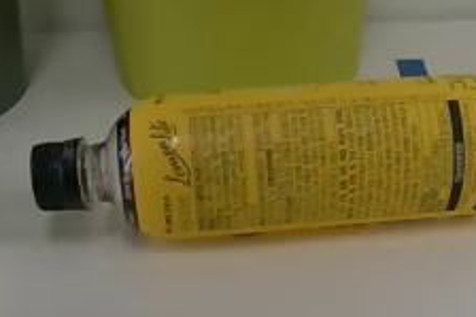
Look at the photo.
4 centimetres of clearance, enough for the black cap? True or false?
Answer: true
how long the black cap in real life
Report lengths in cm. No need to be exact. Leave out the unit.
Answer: 3
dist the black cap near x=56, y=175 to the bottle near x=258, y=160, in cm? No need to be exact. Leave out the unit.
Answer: 9
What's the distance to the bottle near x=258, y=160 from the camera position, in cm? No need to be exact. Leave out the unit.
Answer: 34
